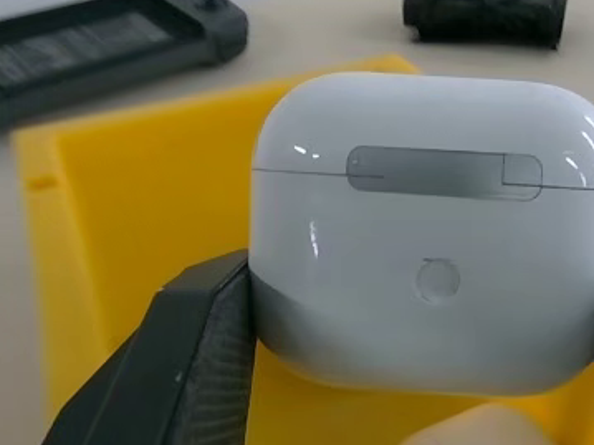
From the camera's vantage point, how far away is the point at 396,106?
8.7cm

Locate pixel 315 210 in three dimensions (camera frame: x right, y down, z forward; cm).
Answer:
(0.3, -0.2, 8.8)

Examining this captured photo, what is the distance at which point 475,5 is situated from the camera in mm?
469

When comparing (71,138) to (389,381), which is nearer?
(389,381)

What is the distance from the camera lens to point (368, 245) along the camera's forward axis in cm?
8.7

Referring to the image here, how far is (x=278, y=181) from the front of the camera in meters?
0.088

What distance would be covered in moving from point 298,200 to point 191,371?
0.097ft

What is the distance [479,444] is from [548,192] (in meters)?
0.130

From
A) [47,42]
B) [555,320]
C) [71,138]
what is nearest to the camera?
[555,320]

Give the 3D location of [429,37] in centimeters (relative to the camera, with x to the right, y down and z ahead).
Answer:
(10.1, -14.2, 49.5)

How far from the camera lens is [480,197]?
84 millimetres

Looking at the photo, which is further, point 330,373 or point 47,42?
point 47,42

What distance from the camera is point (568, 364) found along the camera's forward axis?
0.083m

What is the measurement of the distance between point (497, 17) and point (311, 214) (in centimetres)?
43.2

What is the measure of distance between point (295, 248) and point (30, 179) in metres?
0.143

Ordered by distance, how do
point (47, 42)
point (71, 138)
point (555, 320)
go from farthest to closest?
point (47, 42) > point (71, 138) > point (555, 320)

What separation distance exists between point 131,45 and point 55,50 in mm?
49

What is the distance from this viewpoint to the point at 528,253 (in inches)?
3.26

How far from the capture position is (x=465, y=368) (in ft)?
0.280

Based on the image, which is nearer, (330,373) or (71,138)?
(330,373)

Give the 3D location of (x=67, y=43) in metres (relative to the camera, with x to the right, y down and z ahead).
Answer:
(-0.154, -0.121, 0.467)

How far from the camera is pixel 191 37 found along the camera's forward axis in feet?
1.517
